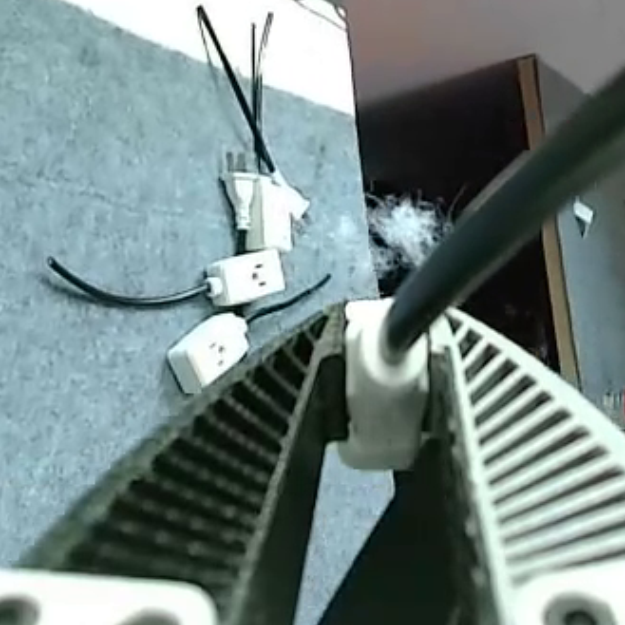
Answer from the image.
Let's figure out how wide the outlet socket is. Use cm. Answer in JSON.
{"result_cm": 3.1}

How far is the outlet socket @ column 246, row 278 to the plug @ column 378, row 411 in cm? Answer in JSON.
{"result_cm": 42.4}

